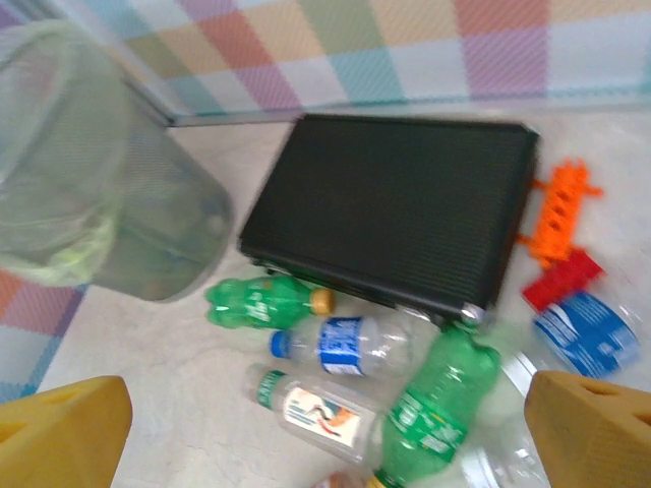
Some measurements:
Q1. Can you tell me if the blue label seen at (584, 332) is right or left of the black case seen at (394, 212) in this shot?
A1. right

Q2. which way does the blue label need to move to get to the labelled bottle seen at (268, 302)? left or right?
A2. left

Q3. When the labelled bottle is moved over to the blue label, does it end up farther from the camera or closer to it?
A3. closer

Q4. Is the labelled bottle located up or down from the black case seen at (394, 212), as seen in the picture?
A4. down

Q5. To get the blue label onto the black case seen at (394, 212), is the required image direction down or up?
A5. up

